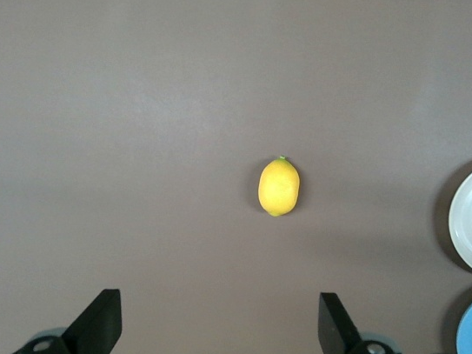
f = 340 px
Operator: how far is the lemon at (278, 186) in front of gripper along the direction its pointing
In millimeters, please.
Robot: 344 millimeters
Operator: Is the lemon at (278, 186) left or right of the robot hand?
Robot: Right
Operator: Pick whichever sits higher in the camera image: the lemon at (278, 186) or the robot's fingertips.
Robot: The lemon at (278, 186)
